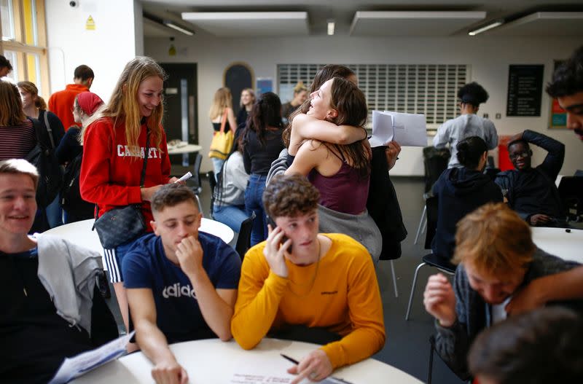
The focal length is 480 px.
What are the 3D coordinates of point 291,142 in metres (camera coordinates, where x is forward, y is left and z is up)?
(2.26, 0.00, 0.23)

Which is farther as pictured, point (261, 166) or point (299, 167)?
point (261, 166)

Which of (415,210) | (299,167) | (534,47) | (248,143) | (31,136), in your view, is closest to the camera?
(299,167)

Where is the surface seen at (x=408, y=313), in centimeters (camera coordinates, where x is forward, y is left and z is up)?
(338, -83, -86)

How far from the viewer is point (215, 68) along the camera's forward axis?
31.6 feet

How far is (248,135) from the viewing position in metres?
3.75

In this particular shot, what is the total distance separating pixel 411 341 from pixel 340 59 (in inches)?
293

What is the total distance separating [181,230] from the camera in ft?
5.29

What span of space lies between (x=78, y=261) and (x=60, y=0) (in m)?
5.98

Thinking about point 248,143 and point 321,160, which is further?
point 248,143

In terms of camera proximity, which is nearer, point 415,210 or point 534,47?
point 415,210

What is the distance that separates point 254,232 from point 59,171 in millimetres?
1450

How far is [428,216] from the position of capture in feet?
11.3

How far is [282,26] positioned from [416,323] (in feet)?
20.2

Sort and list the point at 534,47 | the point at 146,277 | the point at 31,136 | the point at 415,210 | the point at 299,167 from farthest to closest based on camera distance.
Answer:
the point at 534,47 > the point at 415,210 > the point at 31,136 > the point at 299,167 > the point at 146,277

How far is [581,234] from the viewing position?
3.04 metres

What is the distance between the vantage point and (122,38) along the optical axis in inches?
253

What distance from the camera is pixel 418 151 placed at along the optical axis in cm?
962

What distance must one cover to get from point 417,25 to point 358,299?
7.22 meters

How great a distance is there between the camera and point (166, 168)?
2486mm

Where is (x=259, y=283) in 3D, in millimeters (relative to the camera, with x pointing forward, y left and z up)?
(1582, 108, -302)

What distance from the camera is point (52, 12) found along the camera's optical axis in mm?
6418

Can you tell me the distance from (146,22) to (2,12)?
2434 millimetres
